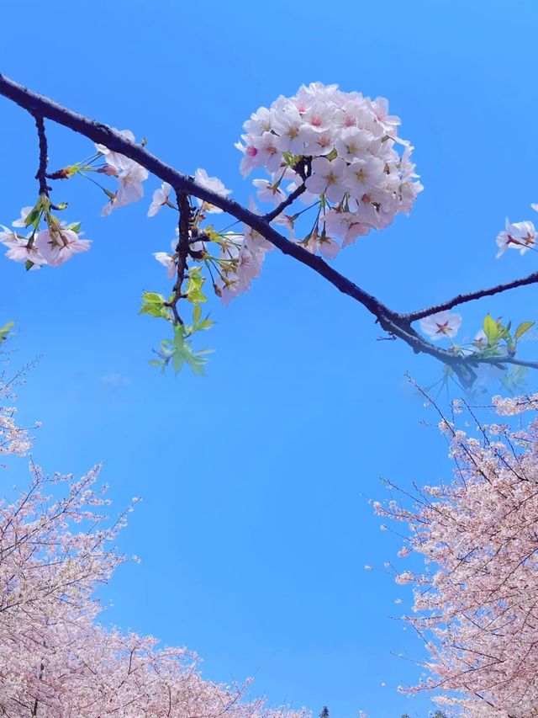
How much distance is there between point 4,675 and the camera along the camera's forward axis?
8.52 meters

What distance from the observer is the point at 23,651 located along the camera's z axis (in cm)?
927

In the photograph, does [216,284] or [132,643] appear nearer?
[216,284]

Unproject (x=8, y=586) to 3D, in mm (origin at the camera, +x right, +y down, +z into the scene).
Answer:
(-4735, 4131, 9312)

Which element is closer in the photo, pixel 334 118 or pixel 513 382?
pixel 513 382

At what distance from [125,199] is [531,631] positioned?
25.0 ft

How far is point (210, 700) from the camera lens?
1352cm

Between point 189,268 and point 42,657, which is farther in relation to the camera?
point 42,657

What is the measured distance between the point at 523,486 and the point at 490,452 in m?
1.24

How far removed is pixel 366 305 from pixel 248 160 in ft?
2.22

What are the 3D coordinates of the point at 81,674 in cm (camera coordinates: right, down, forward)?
(-374, 627, 1018)

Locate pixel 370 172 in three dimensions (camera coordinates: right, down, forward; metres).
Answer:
(0.26, -0.48, 1.33)

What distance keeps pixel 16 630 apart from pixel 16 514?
2.08m

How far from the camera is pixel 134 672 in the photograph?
11.9m

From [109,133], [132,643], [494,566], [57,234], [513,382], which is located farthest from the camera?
[132,643]

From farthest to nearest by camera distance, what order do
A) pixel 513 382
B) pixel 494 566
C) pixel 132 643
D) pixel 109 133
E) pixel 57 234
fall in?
pixel 132 643 > pixel 494 566 > pixel 57 234 > pixel 109 133 > pixel 513 382

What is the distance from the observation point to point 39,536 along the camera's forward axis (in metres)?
9.75

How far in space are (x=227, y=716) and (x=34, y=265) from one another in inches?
586

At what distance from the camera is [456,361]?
103cm

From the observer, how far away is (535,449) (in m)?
6.37

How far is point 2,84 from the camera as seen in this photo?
4.31 ft

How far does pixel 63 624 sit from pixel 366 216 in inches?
479

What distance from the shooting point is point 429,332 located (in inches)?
50.0
